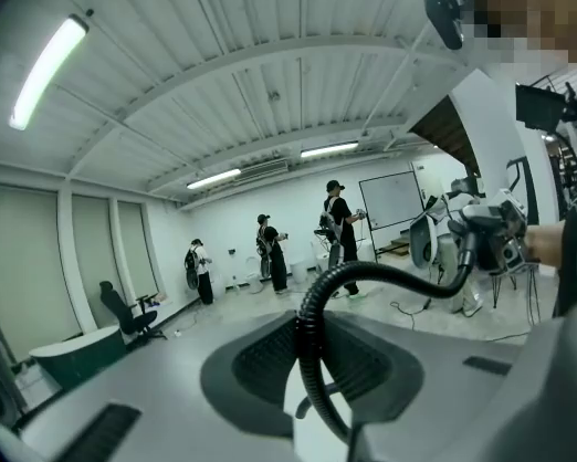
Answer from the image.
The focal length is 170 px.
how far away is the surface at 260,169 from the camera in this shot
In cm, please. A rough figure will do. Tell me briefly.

The surface at 260,169 sits 355cm from the camera.

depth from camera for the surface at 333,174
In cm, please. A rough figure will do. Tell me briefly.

From the lens, the surface at 333,174 is about 404cm away.

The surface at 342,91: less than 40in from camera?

no

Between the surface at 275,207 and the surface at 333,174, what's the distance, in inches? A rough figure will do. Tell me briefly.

Going straight from the surface at 275,207 to the surface at 333,174 covers 67in.

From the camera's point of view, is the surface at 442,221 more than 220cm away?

no

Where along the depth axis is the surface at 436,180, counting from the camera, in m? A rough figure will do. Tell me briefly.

The surface at 436,180 is at a depth of 3.71m.

